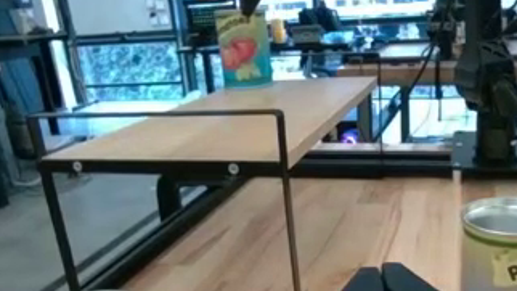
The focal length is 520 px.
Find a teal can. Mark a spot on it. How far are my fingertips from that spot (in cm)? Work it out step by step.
Where the fingertips would meet: at (377, 288), depth ≈ 11.0 cm
Teal can: at (244, 40), depth ≈ 64.7 cm
Forward = object depth - fingertip depth = 64.7 - 11.0 = 53.7 cm
Right of the fingertips ≈ -11.5 cm
Down from the fingertips ≈ -21.3 cm
Distance = √(forward² + right² + down²) = √(53.7² + (-11.5)² + (-21.3)²) = 58.9 cm
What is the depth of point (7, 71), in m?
3.636
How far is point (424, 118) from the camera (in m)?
3.148
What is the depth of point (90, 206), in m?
3.033
